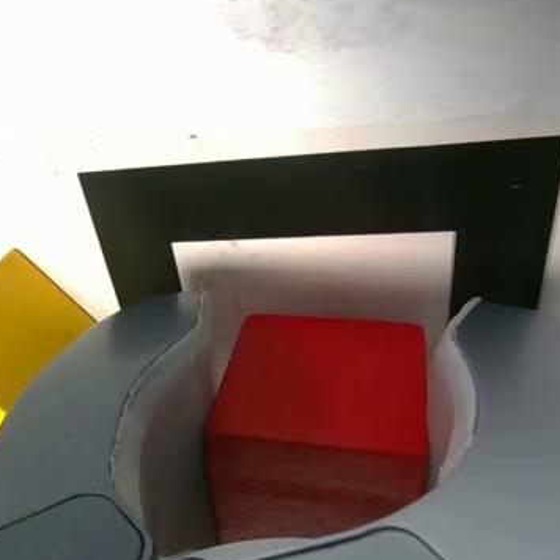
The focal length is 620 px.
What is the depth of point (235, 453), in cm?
11.4
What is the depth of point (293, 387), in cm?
11.9
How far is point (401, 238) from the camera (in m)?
0.129
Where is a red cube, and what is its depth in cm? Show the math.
Location: (315, 433)
Opposite edges: (206, 428), (425, 428)
Size in pixels = 425 - 206 = 219 px
Real size: about 3.9 cm
Depth = focal length * real size / size in pixels = 620 * 3.9 / 219 = 11.0 cm
